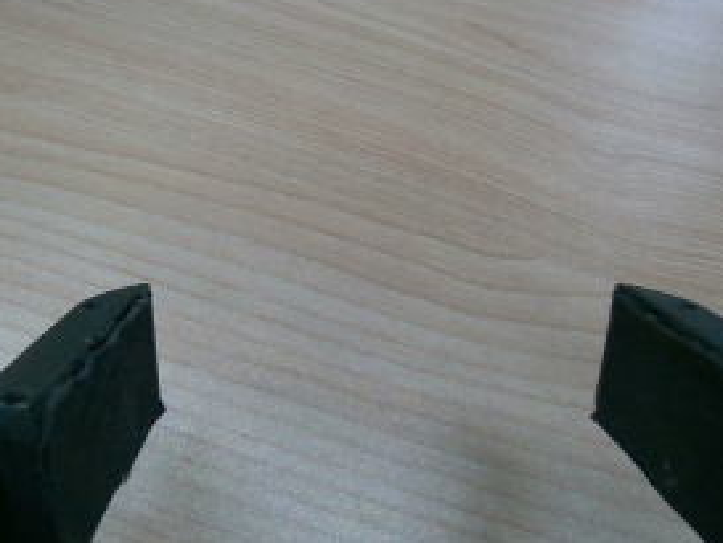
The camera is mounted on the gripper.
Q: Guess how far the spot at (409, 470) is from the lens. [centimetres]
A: 11.9 centimetres
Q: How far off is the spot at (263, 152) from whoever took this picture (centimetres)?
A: 16.3 centimetres
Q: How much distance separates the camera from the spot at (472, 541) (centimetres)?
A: 11.3 centimetres
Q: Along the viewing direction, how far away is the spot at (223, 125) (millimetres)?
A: 167 millimetres
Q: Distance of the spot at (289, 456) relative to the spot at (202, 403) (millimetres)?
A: 22 millimetres
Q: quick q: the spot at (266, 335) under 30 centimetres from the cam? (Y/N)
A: Y
